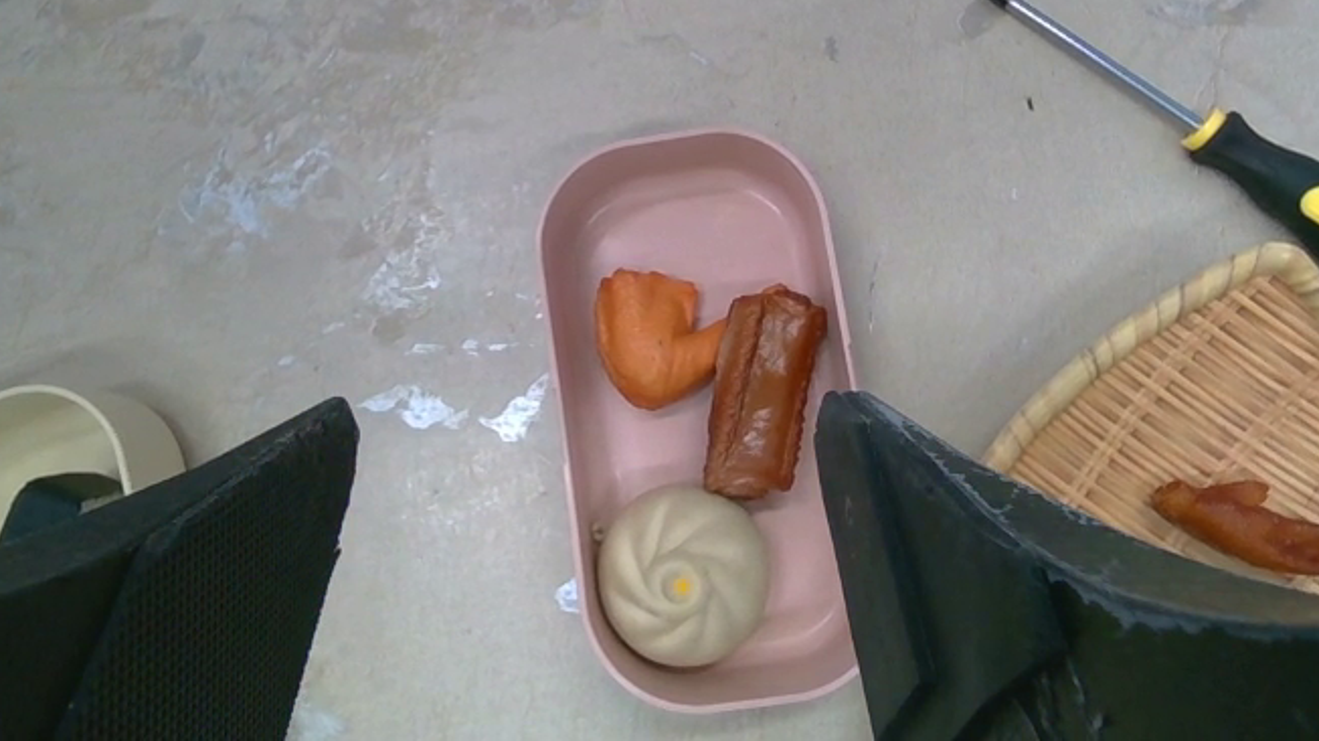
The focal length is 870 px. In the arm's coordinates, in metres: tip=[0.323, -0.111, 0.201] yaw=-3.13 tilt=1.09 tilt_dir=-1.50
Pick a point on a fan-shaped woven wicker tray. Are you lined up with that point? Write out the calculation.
Fan-shaped woven wicker tray: at (1243, 381)
Going straight down, the gripper lands at: (666, 444)
Error right in the image ≈ 0.199 m
Error up in the image ≈ 0.022 m
Image right, in the arm's axes = (cos(yaw), sin(yaw)) = (cos(-3.13), sin(-3.13)) = (-1.000, -0.012)
Image up, in the arm's axes = (-sin(yaw), cos(yaw)) = (0.012, -1.000)
Move = error right × image right + error up × image up = 0.199 × (-1.000, -0.012) + 0.022 × (0.012, -1.000) = (-0.199, -0.024) m
New position = tip + move = (0.323, -0.111) + (-0.199, -0.024) = (0.124, -0.135) m
Distance to move = √((-0.199)² + (-0.024)²) = 0.200 m
Lined up (within 0.02 m)? 0.200 ≥ 0.02, so no
